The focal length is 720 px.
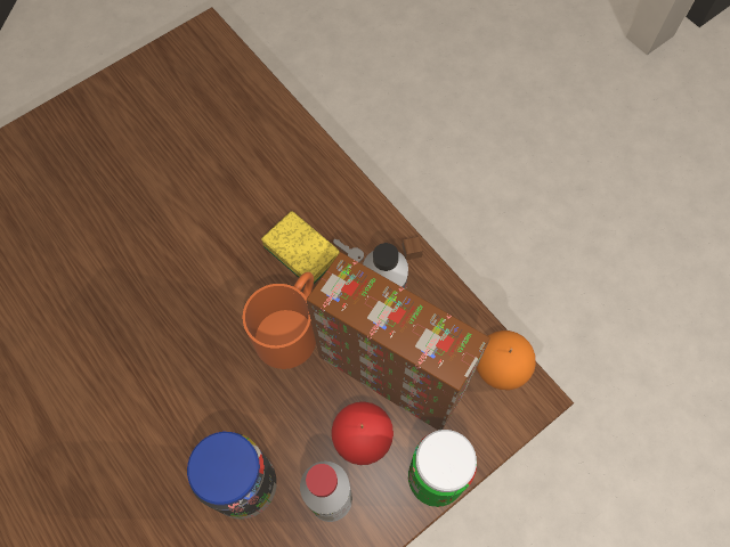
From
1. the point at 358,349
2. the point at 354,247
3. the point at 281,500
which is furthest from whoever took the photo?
the point at 354,247

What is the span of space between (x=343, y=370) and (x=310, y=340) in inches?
2.35

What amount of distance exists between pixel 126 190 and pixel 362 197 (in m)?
0.331

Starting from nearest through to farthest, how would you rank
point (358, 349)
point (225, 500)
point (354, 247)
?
point (225, 500) → point (358, 349) → point (354, 247)

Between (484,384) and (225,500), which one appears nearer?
(225,500)

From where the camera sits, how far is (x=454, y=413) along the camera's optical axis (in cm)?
88.1

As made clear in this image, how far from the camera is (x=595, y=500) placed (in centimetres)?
166.6

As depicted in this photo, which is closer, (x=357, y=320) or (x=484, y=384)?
(x=357, y=320)

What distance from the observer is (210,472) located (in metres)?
0.724

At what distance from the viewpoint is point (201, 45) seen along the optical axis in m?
1.114

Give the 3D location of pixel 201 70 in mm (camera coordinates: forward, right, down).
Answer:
(1095, -248, -308)

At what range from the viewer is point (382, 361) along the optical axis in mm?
759

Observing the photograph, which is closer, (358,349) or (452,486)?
(452,486)

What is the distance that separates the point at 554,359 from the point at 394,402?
1019mm

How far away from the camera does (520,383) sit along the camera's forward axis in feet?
2.795

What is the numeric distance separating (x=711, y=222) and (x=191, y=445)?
161.1 centimetres

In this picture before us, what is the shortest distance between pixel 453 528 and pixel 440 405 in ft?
3.240

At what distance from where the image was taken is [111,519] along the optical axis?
836 mm

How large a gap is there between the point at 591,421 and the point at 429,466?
113.3cm

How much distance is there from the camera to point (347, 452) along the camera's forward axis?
0.813 metres

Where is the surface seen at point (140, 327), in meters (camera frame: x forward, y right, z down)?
(0.930, -0.288, 0.070)

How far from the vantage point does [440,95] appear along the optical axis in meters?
2.128

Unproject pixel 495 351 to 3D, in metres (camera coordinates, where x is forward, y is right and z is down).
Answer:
(0.846, 0.153, 0.092)
